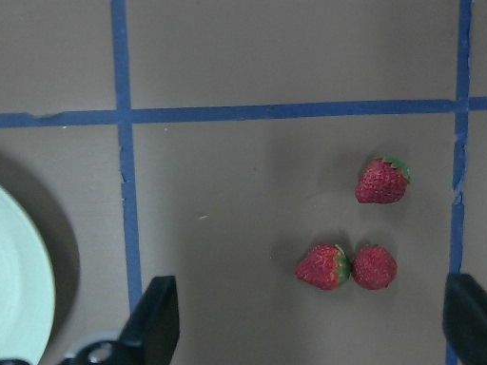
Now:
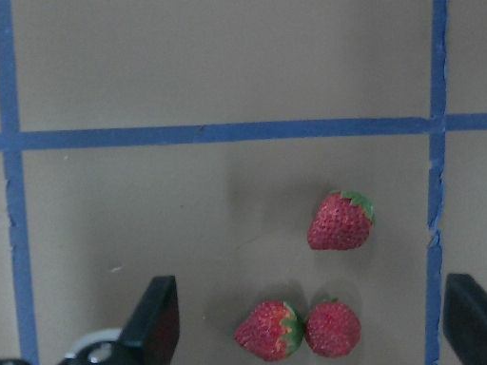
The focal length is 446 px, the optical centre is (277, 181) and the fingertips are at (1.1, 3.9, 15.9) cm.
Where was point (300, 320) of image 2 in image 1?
[347, 259]
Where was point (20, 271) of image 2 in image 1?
[129, 217]
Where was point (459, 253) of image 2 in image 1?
[479, 210]
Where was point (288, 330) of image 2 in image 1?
[340, 264]
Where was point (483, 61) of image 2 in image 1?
out of view
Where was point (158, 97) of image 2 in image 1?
[236, 82]
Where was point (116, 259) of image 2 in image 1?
[203, 209]
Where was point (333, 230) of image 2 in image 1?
[377, 186]
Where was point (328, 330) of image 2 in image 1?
[371, 266]
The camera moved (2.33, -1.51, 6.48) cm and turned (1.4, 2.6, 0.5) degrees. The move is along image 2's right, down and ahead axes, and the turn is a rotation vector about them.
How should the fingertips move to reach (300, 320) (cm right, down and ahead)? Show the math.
In image 1: (347, 259)
Lens distortion: small
Corrected for the turn = (347, 259) rotated by (-1.4, -2.6, -0.5) degrees = (327, 269)
Shift in y = 269 - 320 = -51 px
Pixels from centre = 269 - 181 = 88 px
Depth = (focal length × move down - pixels from centre × move ahead) / shift = (446 × (-1.51) - 88 × 6.48) / (-51) = (-673.46 - 570.24) / (-51) = -1243.7 / (-51) = 24.4 cm
Right of the camera = (x - centre x) × depth / focal length = (300 - 277) × 24.4 / 446 = 1.3 cm
Down from the camera = (y - centre y) × depth / focal length = (320 - 181) × 24.4 / 446 = 7.6 cm
From the fingertips = (right, down, depth) - fingertips = (1.3, 7.6, 24.4) - (1.1, 3.9, 15.9) = (0.2, 3.7, 8.5) cm
Would the fingertips close on that exact spot? no
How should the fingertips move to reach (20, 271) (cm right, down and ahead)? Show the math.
In image 1: (129, 217)
Lens distortion: small
Corrected for the turn = (129, 217) rotated by (-1.4, -2.6, -0.5) degrees = (106, 230)
Shift in x = 106 - 20 = 86 px
Pixels from centre = 106 - 277 = -171 px
Depth = (focal length × move right - pixels from centre × move ahead) / shift = (446 × 2.33 - (-171) × 6.48) / 86 = (1039.18 - (-1108.08)) / 86 = 2147.26 / 86 = 25.0 cm
Right of the camera = (x - centre x) × depth / focal length = (20 - 277) × 25.0 / 446 = -14.4 cm
Down from the camera = (y - centre y) × depth / focal length = (271 - 181) × 25.0 / 446 = 5.0 cm
From the fingertips = (right, down, depth) - fingertips = (-14.4, 5.0, 25.0) - (1.1, 3.9, 15.9) = (-15.5, 1.1, 9.1) cm
Would the fingertips close on that exact spot? no
